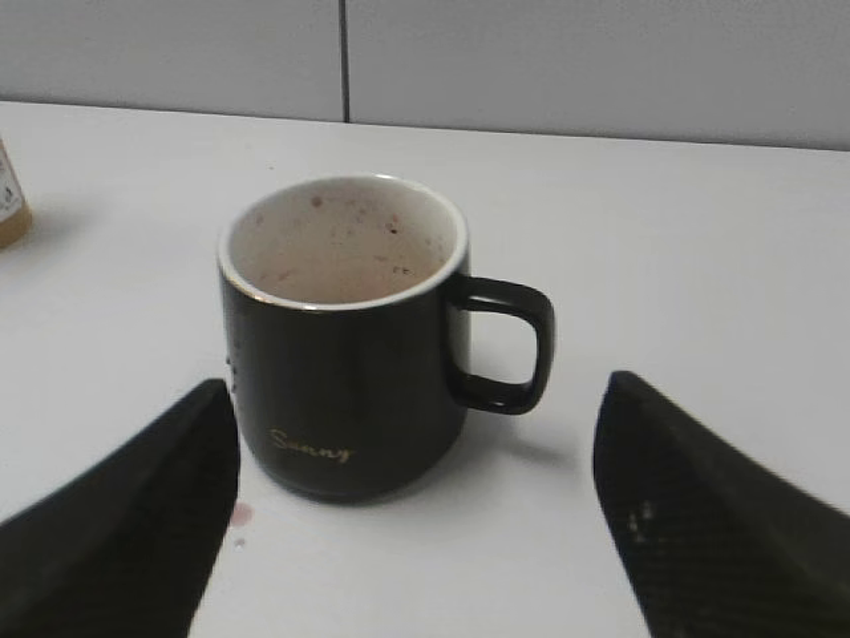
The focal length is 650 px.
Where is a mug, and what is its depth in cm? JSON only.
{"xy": [349, 291], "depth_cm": 26.7}
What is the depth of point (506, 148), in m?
0.447
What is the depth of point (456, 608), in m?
0.207
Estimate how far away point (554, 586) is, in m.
0.213
